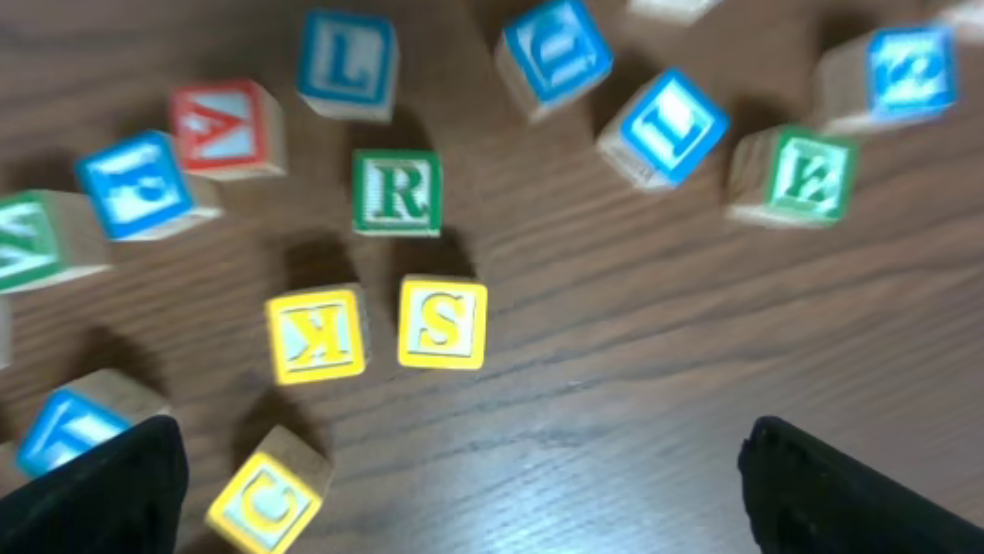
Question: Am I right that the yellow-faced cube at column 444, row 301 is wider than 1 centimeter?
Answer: Yes.

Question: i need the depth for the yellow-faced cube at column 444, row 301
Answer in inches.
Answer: In camera coordinates, the yellow-faced cube at column 444, row 301 has a depth of 8.2 inches.

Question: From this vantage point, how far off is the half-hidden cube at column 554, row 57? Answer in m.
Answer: From where the picture was taken, the half-hidden cube at column 554, row 57 is about 0.211 meters away.

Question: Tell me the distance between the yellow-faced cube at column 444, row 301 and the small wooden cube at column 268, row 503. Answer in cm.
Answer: The real-world distance between the yellow-faced cube at column 444, row 301 and the small wooden cube at column 268, row 503 is approximately 9.3 centimeters.

